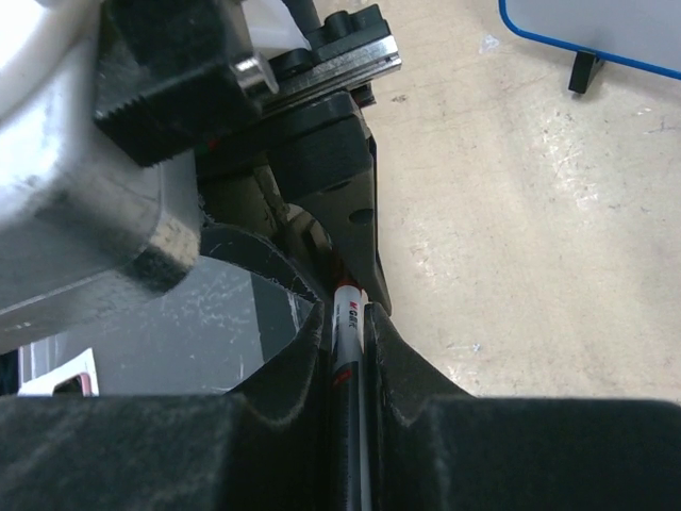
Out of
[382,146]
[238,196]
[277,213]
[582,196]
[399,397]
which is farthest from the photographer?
[382,146]

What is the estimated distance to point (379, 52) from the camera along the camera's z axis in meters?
0.10

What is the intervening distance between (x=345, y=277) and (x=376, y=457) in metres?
0.09

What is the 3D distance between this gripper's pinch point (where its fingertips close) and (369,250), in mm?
33

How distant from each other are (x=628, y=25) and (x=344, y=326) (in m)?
0.34

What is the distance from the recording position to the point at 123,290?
0.06 meters

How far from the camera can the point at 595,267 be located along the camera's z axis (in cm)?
32.0

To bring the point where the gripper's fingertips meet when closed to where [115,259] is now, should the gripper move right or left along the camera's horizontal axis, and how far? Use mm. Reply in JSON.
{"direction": "left", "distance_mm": 29}

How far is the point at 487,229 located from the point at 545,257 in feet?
0.16

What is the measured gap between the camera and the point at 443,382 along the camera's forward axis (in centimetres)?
9.6

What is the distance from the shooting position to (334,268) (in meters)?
0.19

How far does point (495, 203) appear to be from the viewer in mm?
365

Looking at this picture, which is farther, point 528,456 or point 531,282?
point 531,282

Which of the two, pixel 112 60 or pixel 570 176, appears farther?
pixel 570 176

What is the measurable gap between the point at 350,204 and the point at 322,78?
40 mm

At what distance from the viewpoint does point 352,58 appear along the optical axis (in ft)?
0.34

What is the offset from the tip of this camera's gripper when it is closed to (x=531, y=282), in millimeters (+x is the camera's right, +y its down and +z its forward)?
(141, -8, 194)

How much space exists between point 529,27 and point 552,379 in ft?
0.91

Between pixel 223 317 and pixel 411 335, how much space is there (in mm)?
214

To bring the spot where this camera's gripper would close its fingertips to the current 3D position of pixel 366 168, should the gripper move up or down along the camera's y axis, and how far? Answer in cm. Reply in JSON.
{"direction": "up", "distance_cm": 4.8}

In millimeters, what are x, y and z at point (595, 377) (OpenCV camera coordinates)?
(176, 84, 310)

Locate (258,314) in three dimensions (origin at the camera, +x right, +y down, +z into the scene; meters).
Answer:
(-0.083, 0.060, 0.471)

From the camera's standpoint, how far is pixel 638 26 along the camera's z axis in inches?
12.77

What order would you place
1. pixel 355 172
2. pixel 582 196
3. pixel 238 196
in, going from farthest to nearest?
pixel 582 196 > pixel 238 196 > pixel 355 172

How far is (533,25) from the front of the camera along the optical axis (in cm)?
36.7

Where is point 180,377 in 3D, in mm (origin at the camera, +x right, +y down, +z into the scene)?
(-181, 138, 525)
